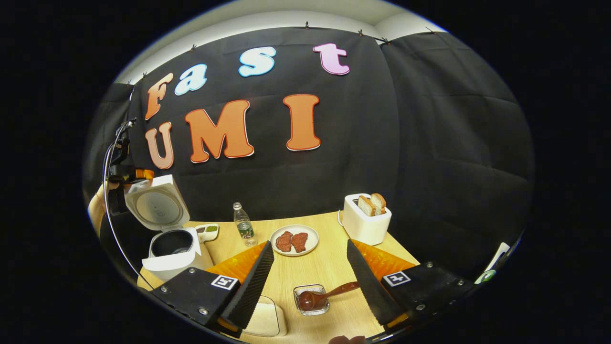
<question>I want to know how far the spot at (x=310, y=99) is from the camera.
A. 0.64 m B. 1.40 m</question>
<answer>A</answer>
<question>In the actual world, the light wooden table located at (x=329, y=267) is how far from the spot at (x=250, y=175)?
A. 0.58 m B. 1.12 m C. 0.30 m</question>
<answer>A</answer>
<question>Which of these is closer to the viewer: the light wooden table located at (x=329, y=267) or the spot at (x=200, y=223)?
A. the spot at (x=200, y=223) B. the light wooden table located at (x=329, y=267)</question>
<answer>B</answer>
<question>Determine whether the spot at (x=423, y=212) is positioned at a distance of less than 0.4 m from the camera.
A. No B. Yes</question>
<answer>A</answer>
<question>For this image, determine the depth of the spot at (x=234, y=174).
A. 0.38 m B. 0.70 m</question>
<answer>B</answer>
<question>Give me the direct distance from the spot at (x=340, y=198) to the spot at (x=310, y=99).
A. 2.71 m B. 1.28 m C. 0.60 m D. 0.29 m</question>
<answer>C</answer>
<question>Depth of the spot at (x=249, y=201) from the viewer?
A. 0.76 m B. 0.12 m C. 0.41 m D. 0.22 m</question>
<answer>A</answer>
